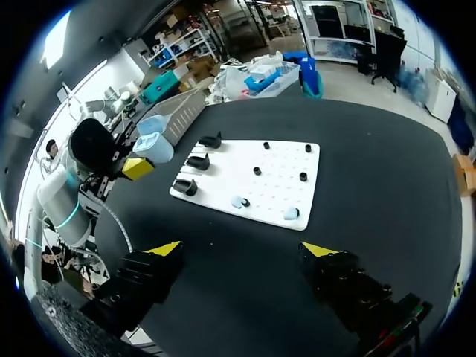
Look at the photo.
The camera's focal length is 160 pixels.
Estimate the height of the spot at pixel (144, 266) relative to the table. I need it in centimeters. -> 17.6 centimeters
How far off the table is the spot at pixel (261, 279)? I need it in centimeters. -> 0.0 centimeters
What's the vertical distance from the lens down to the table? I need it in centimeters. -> 22.7 centimeters
